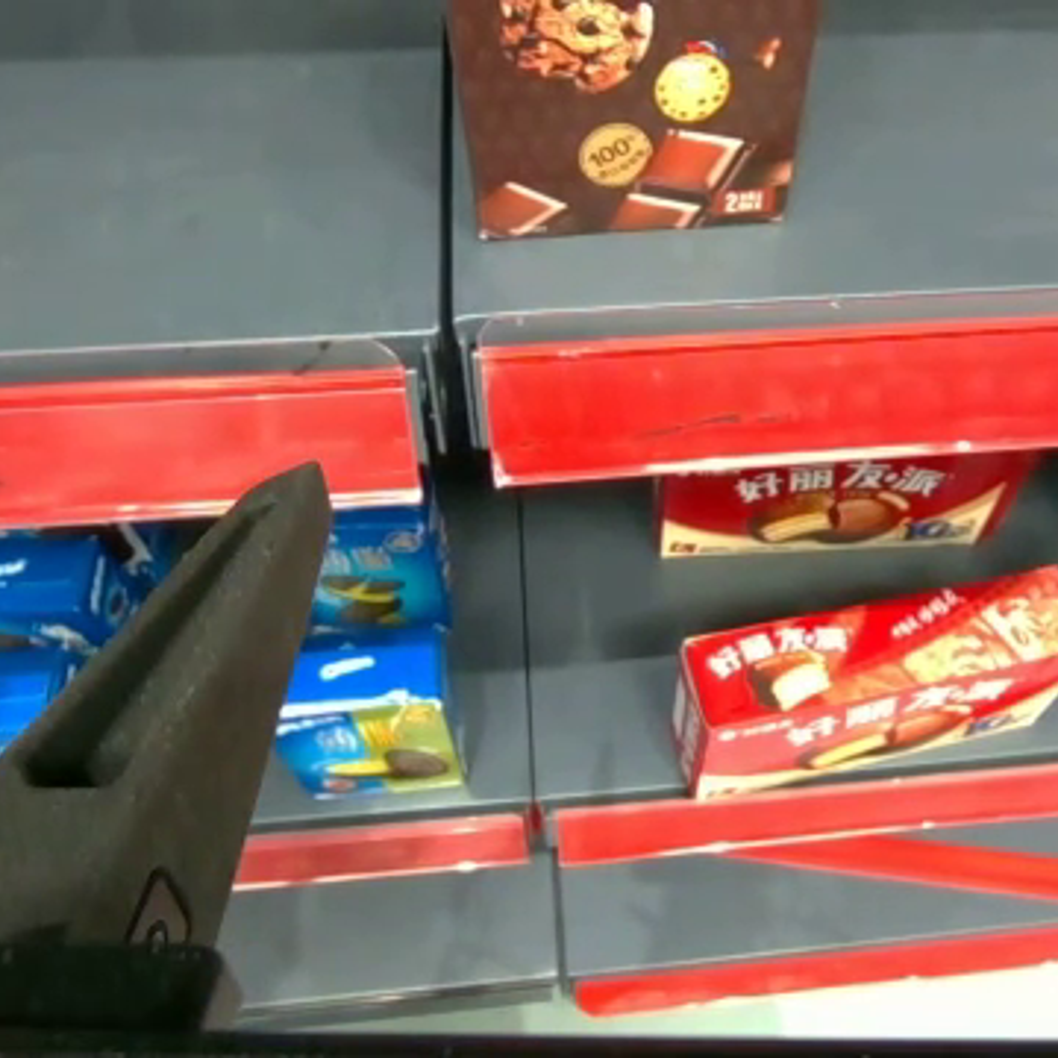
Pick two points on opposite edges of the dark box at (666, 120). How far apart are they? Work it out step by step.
Real size: about 10.3 cm
Endpoints: (462, 120), (800, 120)
Size in the image = 800 - 462 = 338 px
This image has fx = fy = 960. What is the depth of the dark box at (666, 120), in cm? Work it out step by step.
Depth = focal length * real size / size in the image = 960 * 10.3 / 338 = 29.3 cm
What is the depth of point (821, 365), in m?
0.30
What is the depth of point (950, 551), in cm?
73.7
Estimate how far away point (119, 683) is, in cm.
8.5
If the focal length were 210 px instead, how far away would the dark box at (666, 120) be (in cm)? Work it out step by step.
Depth = focal length * real size / size in the image = 210 * 10.3 / 338 = 6.4 cm
